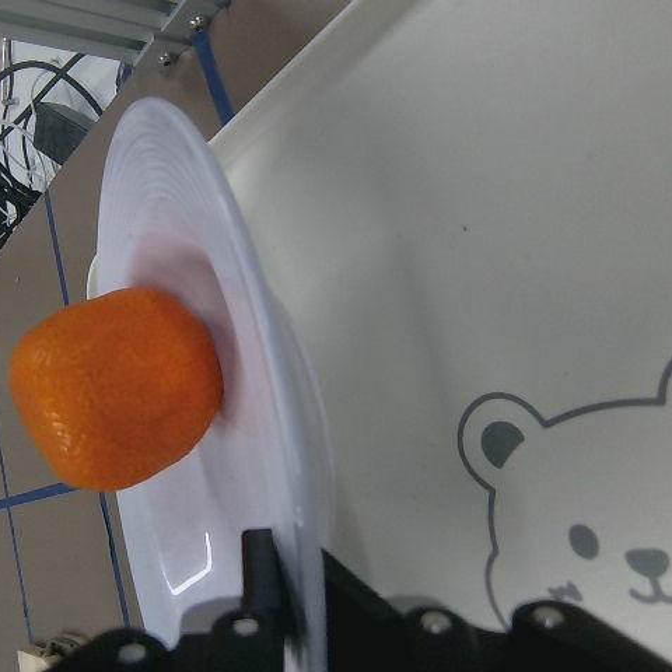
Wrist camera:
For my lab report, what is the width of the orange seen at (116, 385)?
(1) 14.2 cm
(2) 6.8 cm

(2) 6.8 cm

